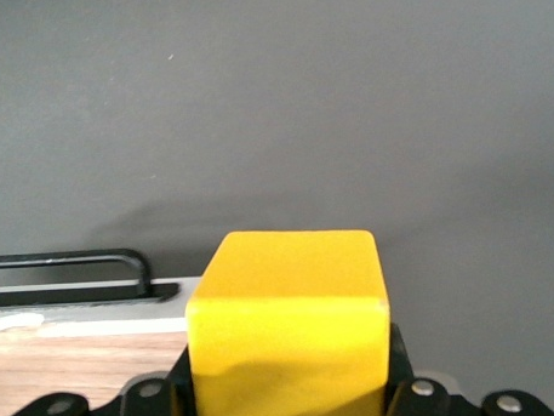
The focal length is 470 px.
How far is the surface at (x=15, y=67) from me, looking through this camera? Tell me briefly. Somewhere near 44.7 centimeters.
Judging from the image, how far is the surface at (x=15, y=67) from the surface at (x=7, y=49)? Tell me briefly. Roughly 1.7 centimeters in a straight line.
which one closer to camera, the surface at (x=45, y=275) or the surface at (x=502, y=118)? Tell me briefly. The surface at (x=502, y=118) is in front.
